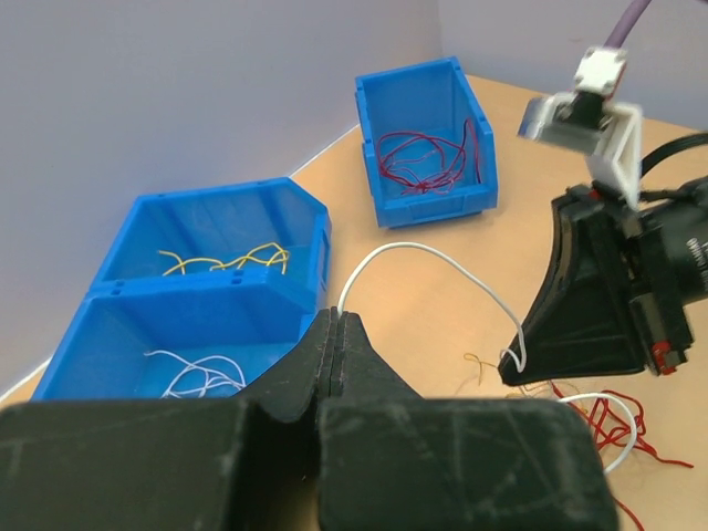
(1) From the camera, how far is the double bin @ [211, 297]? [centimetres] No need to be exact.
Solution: The depth is 44 centimetres.
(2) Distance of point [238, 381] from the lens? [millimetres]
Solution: Roughly 474 millimetres.
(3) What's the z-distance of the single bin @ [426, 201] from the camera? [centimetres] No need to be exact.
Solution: Roughly 53 centimetres.
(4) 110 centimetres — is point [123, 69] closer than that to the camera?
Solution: Yep
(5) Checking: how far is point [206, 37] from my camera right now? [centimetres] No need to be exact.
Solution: Roughly 52 centimetres.
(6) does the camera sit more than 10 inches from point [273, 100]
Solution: Yep
